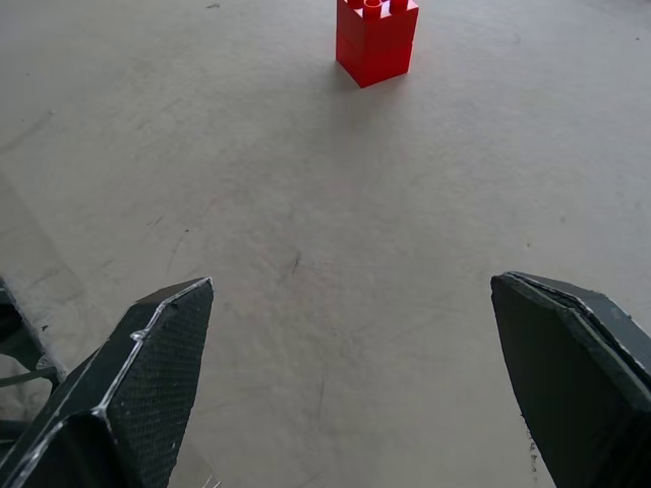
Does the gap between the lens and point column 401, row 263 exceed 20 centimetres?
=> no
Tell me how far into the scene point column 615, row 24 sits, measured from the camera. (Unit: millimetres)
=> approx. 244 millimetres
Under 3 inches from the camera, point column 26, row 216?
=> no
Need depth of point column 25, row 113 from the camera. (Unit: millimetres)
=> approx. 214 millimetres
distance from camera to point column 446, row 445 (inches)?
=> approx. 4.7 inches
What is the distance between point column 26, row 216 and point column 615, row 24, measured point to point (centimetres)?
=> approx. 34.5 centimetres
